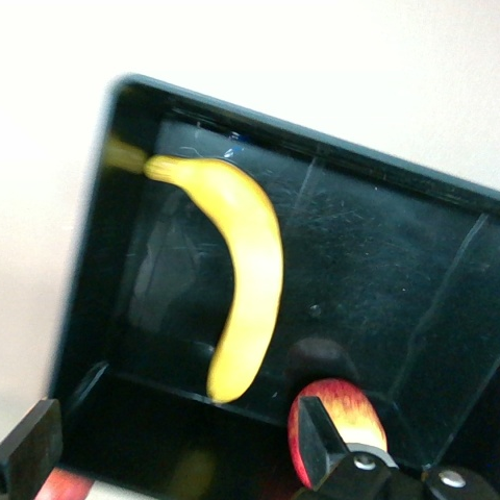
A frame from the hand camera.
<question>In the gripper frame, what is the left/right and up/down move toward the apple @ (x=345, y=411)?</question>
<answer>4.2 inches right and 2.3 inches down.</answer>
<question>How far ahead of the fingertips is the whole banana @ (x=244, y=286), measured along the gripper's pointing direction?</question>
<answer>Approx. 4.5 inches.</answer>
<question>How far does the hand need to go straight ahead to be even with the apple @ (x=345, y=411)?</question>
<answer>Approx. 4.5 inches.</answer>
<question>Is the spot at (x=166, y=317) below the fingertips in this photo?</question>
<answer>No.</answer>
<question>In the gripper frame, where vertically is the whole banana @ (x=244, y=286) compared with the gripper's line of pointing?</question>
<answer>1.2 inches up.</answer>
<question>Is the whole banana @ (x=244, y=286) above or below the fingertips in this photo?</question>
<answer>Above.</answer>
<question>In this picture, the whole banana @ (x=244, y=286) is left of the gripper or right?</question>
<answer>Right.</answer>
